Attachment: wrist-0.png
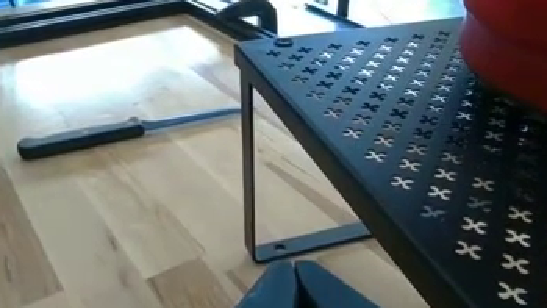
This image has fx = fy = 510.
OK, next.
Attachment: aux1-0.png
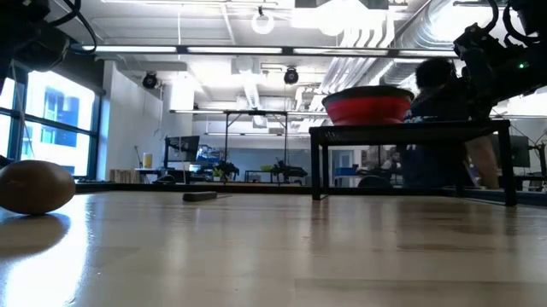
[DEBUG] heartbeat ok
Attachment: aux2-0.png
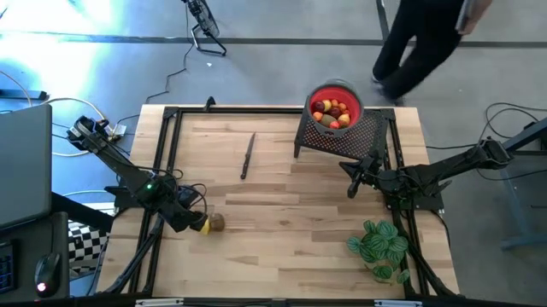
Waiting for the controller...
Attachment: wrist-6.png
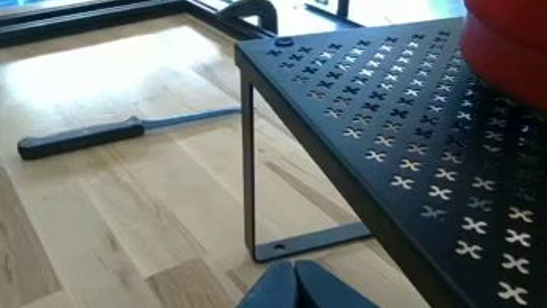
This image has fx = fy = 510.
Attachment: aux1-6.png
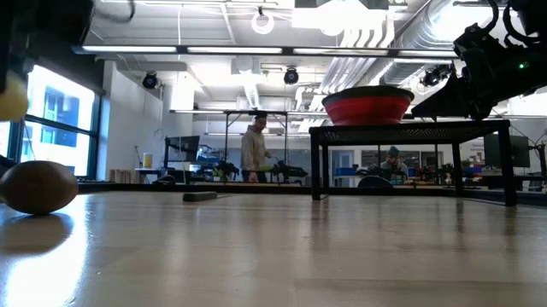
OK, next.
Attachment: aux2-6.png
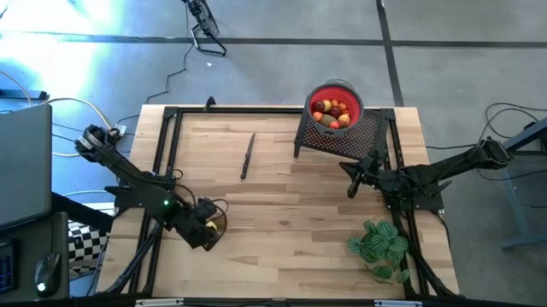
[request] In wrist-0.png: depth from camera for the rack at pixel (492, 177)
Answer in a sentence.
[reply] The distance between the camera and the rack at pixel (492, 177) comes out to 16.1 cm.
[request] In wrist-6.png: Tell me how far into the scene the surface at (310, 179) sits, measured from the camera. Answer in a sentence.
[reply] Measured from the camera, the surface at (310, 179) is 40.1 cm away.
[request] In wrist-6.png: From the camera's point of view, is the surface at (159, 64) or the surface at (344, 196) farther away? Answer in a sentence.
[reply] Between the surface at (344, 196) and the surface at (159, 64), the greater distance from the camera belongs to the surface at (159, 64).
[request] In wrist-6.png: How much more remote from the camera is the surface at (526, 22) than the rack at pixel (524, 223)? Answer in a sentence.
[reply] The depth gap between the rack at pixel (524, 223) and the farther surface at (526, 22) is 2.6 cm.
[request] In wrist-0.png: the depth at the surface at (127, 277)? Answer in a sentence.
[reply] The camera sees the surface at (127, 277) at a depth of 30.4 cm.
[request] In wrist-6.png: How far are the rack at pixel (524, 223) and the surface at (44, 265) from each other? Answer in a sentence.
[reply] As the crow flies, the rack at pixel (524, 223) to the surface at (44, 265) is 27.7 cm.
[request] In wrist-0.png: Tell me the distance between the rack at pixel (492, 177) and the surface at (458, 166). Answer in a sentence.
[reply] The rack at pixel (492, 177) and the surface at (458, 166) are 1.1 cm apart.
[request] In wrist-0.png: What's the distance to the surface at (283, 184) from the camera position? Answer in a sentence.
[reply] Measured from the camera, the surface at (283, 184) is 39.6 cm away.
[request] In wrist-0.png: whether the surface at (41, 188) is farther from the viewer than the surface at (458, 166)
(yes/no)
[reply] Yes
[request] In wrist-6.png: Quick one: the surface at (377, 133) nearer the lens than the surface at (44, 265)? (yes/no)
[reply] Yes
